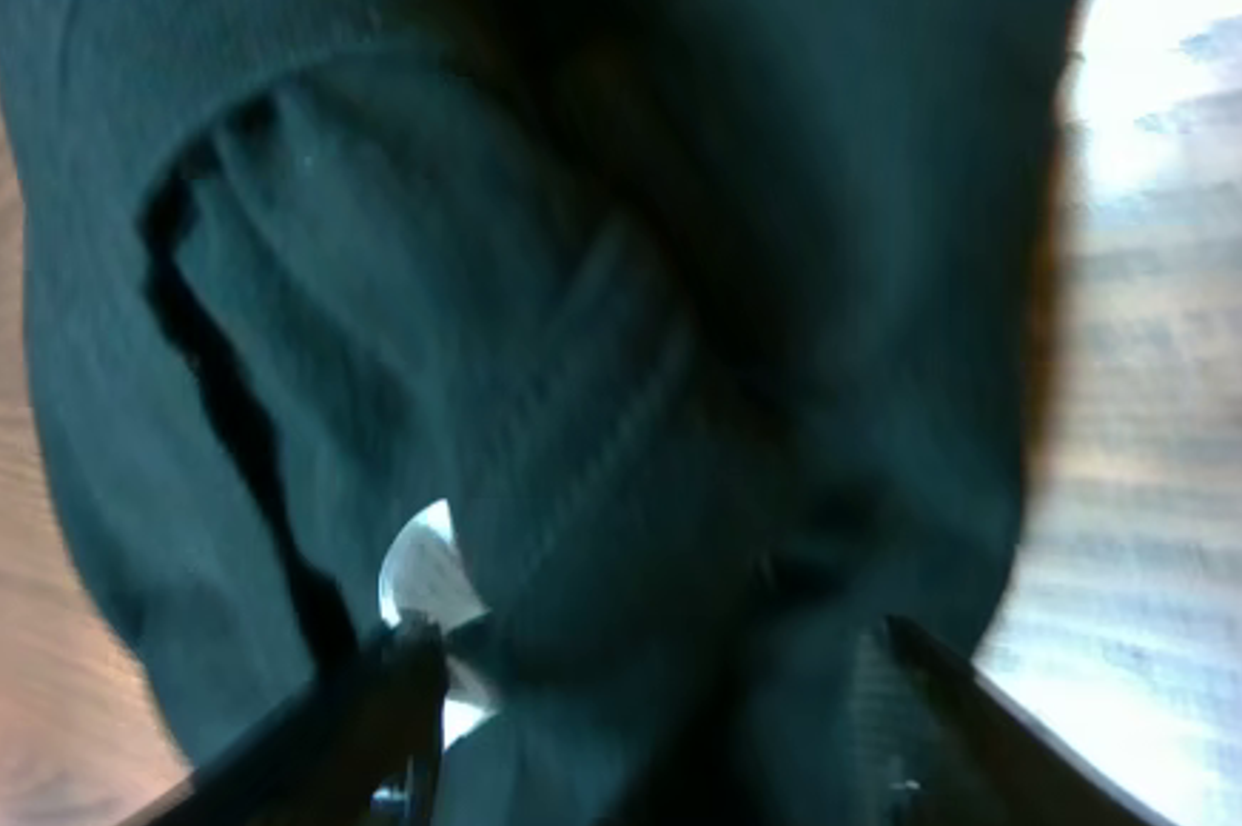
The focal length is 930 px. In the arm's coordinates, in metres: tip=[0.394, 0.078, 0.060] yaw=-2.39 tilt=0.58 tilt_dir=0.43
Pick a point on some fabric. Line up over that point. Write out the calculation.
Fabric: pixel (531, 109)
Going straight down, the gripper lands at: (838, 481)
Error right in the picture: about -0.040 m
Error up in the picture: about 0.054 m
Picture right, in the arm's axes = (cos(yaw), sin(yaw)) = (cos(-2.39), sin(-2.39)) = (-0.731, -0.683)
Picture up, in the arm's axes = (-sin(yaw), cos(yaw)) = (0.683, -0.731)
Move = error right * picture right + error up * picture up = -0.040 * (-0.731, -0.683) + 0.054 * (0.683, -0.731) = (0.066, -0.012) m
Goal = tip + move = (0.394, 0.078) + (0.066, -0.012) = (0.460, 0.066) m
Length of the move = sqrt(0.066^2 + (-0.012)^2) = 0.067 m
Lined up already (within 0.02 m)? 0.067 >= 0.02, so no
